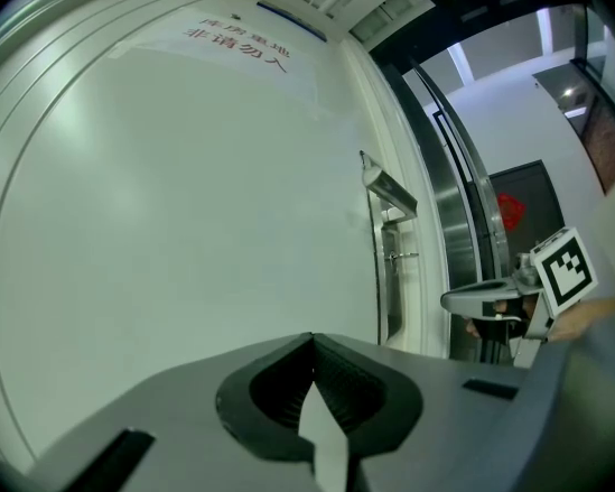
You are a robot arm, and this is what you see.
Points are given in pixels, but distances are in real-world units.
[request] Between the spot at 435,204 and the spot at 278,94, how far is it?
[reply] 39.7 cm
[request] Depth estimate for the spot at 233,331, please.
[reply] 12.0 cm
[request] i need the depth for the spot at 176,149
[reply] 11.6 cm
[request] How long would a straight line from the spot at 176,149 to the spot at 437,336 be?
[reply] 48.1 cm
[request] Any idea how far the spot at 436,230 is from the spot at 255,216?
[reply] 36.8 cm
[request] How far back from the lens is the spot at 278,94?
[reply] 19.5 cm
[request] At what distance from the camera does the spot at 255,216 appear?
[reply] 15.0 cm
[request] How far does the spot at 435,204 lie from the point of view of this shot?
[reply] 34.1 cm
